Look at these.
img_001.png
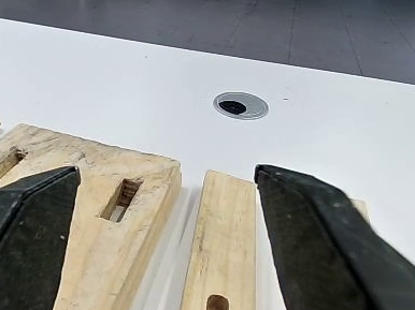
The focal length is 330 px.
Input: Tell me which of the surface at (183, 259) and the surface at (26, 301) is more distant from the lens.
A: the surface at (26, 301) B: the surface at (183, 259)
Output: B: the surface at (183, 259)
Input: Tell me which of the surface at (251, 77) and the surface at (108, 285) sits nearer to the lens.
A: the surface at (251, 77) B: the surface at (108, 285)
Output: B: the surface at (108, 285)
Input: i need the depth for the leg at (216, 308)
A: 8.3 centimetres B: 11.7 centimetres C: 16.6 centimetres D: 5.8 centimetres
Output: C: 16.6 centimetres
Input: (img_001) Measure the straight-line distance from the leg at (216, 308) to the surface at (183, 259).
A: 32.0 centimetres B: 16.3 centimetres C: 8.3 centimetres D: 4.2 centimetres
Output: D: 4.2 centimetres
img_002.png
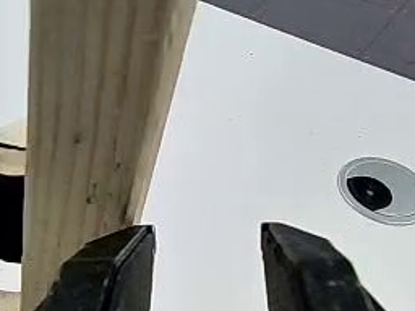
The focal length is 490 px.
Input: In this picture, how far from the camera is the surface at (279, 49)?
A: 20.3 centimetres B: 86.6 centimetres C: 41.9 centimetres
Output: C: 41.9 centimetres
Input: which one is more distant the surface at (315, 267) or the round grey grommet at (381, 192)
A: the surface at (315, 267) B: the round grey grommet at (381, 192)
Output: B: the round grey grommet at (381, 192)
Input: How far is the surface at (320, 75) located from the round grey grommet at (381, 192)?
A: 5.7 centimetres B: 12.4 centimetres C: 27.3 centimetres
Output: B: 12.4 centimetres
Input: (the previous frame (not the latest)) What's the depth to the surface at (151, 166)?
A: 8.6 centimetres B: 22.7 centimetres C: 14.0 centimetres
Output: B: 22.7 centimetres
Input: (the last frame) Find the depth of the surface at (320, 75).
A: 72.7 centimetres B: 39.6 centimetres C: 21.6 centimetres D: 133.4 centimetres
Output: B: 39.6 centimetres
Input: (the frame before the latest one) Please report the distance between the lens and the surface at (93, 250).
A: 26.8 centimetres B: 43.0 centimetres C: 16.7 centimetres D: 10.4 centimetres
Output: C: 16.7 centimetres
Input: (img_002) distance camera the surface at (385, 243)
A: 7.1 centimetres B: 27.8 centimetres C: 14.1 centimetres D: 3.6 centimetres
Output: B: 27.8 centimetres
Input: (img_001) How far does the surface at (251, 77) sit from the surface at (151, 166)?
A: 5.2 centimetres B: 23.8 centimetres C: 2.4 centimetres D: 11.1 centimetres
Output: B: 23.8 centimetres
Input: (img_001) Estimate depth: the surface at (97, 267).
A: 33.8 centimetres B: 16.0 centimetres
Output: B: 16.0 centimetres
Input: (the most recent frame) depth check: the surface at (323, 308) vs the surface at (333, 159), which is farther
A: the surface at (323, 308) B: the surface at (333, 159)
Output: B: the surface at (333, 159)
